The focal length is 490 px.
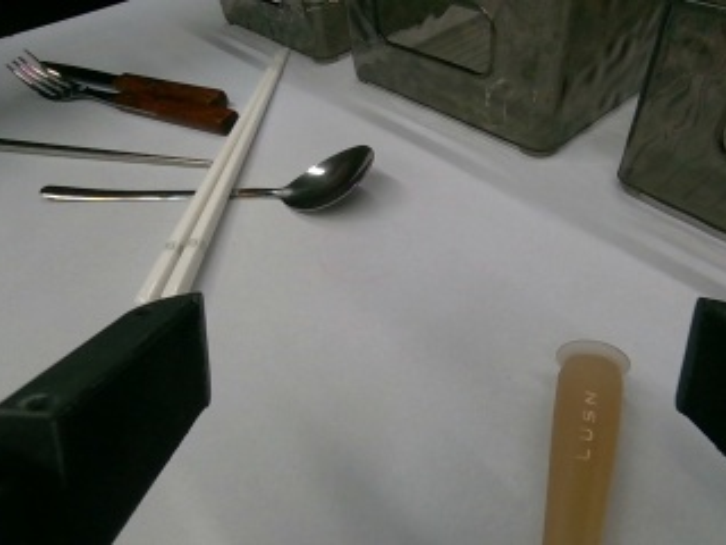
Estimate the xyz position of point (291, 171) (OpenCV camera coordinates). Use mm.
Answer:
(-36, -52, 256)

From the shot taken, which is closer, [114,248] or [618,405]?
[618,405]

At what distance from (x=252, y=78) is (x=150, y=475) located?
0.316 metres

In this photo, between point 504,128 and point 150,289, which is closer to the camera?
point 150,289

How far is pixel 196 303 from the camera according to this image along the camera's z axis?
0.085 metres

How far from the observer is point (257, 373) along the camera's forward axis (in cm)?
17.3

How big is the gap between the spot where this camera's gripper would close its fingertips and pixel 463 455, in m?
0.057

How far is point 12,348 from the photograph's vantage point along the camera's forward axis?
0.200 metres

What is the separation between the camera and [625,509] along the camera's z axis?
0.124 meters

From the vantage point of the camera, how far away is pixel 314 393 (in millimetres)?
164

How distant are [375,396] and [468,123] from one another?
0.532 ft

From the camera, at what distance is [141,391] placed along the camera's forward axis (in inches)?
2.78

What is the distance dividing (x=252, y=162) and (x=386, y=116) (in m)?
0.079

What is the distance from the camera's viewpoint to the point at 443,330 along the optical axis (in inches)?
6.80

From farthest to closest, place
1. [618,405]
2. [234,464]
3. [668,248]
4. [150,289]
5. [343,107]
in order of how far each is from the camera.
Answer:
[343,107]
[150,289]
[668,248]
[234,464]
[618,405]

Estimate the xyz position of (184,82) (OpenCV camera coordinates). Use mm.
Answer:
(-124, -133, 353)

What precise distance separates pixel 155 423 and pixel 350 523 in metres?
0.080

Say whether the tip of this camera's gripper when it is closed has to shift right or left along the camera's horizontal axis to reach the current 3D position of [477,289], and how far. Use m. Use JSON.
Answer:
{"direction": "right", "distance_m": 0.028}

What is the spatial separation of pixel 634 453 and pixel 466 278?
0.081 meters

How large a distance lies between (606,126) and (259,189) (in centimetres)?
17.7

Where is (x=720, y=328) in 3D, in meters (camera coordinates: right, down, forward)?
(0.057, 0.009, 0.076)

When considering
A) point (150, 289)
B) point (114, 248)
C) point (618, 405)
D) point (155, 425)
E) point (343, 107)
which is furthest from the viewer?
point (343, 107)

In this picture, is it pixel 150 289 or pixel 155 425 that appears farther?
pixel 150 289

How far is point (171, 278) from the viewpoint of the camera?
0.208 m

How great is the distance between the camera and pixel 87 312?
8.17 inches

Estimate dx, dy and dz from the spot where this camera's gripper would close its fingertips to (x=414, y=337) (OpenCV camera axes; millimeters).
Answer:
(3, 16, 61)

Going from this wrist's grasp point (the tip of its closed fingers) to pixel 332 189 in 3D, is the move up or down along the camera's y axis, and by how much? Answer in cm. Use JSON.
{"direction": "up", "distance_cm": 4.3}
